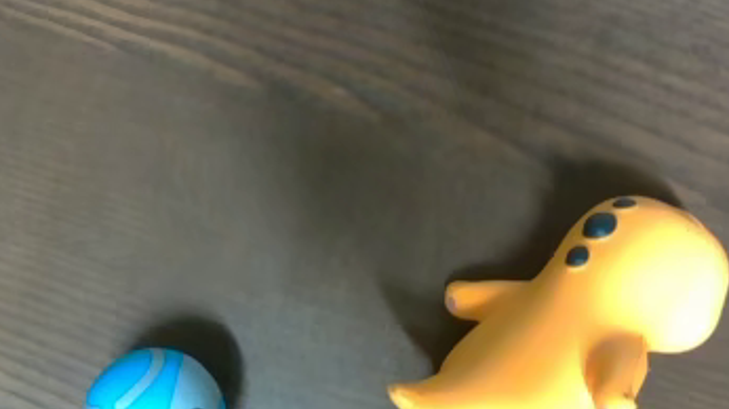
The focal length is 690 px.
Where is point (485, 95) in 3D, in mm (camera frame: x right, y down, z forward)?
(58, -53, 349)

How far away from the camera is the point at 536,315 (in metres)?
0.277

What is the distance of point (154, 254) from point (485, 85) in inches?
7.18

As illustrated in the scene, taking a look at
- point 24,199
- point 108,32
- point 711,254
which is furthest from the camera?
point 108,32

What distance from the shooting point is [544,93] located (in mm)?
351

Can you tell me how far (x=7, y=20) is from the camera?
1.119 feet

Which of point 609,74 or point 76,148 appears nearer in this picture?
point 76,148

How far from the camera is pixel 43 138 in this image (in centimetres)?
32.9

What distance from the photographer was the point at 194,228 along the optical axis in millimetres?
325

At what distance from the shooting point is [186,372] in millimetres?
266

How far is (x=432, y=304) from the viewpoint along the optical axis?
0.325m

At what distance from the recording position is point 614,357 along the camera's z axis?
256 mm

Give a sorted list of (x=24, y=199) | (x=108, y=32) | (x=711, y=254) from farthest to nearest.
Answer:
(x=108, y=32) > (x=24, y=199) > (x=711, y=254)

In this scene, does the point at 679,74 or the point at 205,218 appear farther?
the point at 679,74

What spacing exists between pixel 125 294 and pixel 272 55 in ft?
0.456

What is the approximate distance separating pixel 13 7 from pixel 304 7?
15.2cm

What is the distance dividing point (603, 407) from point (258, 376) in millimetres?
150

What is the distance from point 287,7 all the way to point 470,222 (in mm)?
143

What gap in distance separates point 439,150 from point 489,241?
0.050 m

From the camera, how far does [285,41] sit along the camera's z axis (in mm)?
348

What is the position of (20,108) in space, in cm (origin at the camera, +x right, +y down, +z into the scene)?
(-17.5, -4.9, 33.1)

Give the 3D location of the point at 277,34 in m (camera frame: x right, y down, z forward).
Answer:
(-0.045, -0.086, 0.349)

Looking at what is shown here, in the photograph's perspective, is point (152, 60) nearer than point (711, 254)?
No
